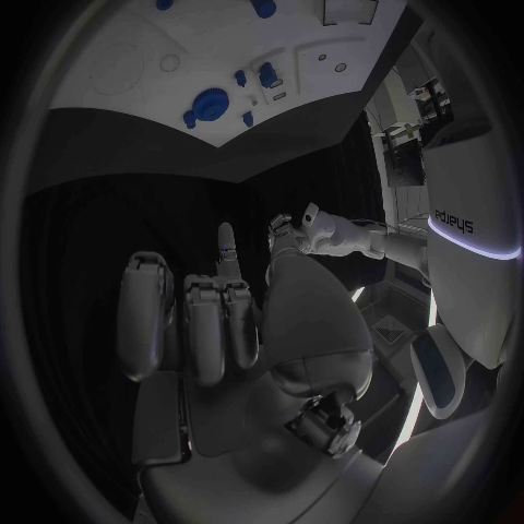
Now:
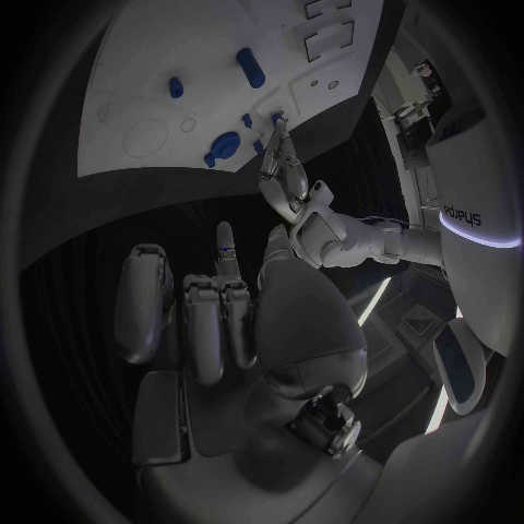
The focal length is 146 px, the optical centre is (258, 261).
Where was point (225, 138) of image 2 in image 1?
[211, 93]
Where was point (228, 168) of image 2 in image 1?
[210, 140]
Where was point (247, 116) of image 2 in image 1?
[241, 73]
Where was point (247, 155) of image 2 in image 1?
[234, 127]
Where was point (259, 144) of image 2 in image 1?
[249, 116]
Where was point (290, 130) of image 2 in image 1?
[286, 110]
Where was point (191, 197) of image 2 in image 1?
[165, 167]
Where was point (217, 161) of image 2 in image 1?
[198, 122]
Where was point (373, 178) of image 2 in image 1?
[357, 189]
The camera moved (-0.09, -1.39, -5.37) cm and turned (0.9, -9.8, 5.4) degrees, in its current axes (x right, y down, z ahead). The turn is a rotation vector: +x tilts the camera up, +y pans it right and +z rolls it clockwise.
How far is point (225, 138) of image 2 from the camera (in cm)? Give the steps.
Match in image 1: (211, 93)
Lens distortion: too large to triangulate
Depth ≈ 22.6 cm
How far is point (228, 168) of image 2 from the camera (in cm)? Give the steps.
Match in image 1: (210, 140)
Lens distortion: too large to triangulate
Depth ≈ 37.6 cm
